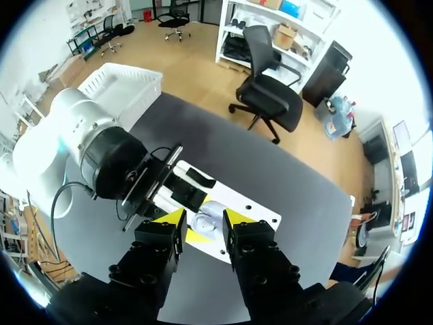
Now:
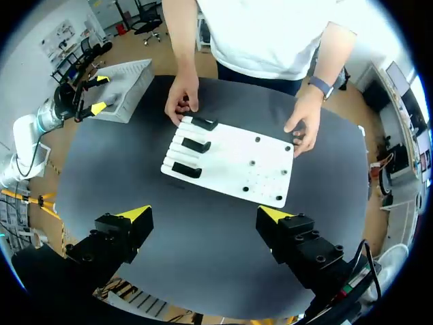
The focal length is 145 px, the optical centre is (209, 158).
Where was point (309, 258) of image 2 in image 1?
on the gripper
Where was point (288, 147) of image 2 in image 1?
[275, 220]
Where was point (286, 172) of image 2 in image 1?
hidden
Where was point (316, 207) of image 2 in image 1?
hidden
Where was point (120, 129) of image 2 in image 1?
hidden
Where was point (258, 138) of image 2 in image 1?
[249, 206]
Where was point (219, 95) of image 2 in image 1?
[224, 142]
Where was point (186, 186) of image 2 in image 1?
hidden
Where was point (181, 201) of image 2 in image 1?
hidden
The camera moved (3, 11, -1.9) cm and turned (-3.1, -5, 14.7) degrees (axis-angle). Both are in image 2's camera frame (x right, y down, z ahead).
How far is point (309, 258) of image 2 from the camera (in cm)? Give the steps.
Match in image 1: it moves with the camera, so can't triangulate
Estimated depth ~ 4.1 cm
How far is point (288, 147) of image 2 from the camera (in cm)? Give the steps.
Match in image 1: (275, 220)
Lens distortion: too large to triangulate
Estimated depth ~ 31.2 cm
